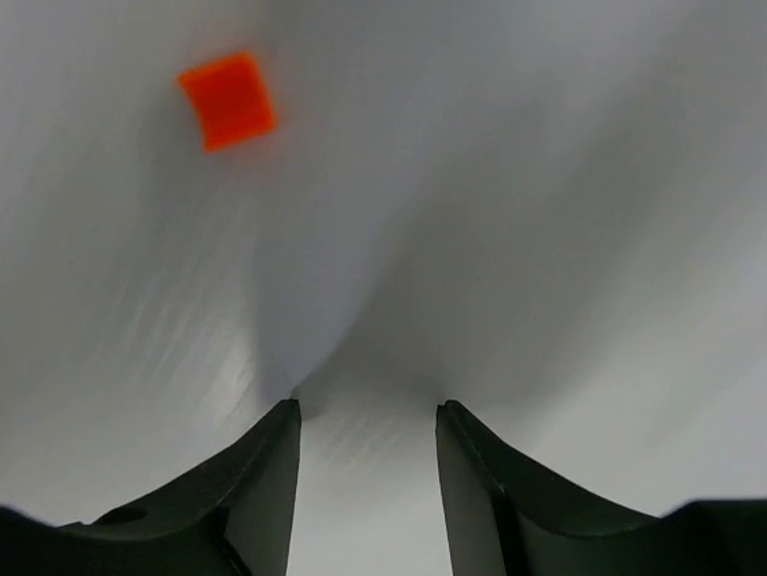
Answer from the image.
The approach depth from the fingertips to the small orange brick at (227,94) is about 3.0 cm.
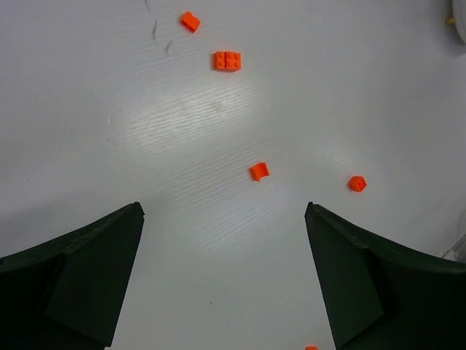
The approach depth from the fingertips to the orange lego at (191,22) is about 19.6 cm.
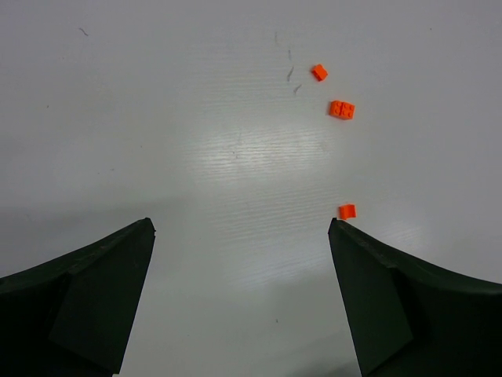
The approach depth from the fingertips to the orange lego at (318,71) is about 23.3 cm.
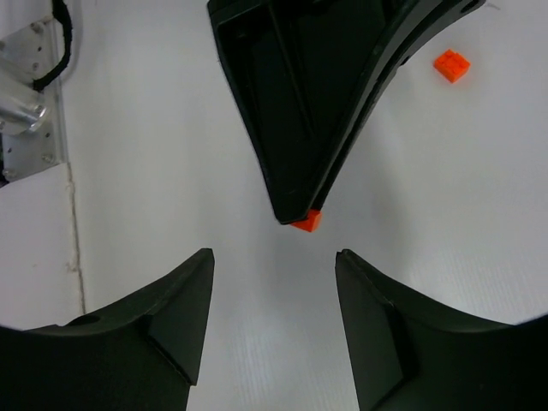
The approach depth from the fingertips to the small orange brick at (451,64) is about 19.5 cm.
